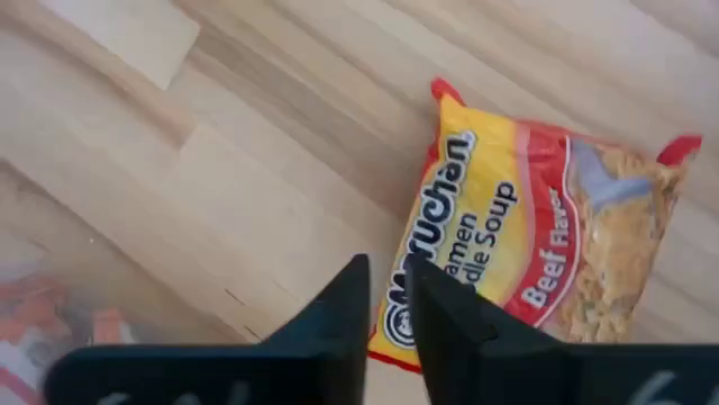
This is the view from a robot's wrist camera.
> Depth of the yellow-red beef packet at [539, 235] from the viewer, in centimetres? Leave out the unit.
14.5
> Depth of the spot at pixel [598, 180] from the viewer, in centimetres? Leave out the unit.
14.1
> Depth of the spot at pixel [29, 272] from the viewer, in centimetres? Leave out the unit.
22.1
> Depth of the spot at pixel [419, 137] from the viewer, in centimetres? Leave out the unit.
18.4
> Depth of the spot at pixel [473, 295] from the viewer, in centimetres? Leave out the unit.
7.7
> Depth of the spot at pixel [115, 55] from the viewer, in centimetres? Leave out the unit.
20.5
